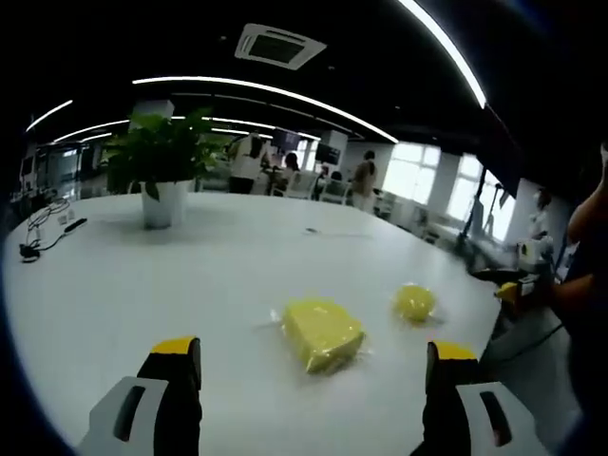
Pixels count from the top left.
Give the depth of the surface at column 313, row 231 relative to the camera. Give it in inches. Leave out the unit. 26.9
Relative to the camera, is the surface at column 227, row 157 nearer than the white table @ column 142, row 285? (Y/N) N
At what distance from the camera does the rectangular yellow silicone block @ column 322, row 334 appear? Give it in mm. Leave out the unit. 205
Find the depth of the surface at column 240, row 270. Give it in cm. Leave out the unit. 35.9
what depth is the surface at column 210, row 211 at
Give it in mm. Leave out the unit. 644
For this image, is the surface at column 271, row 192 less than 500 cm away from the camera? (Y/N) Y
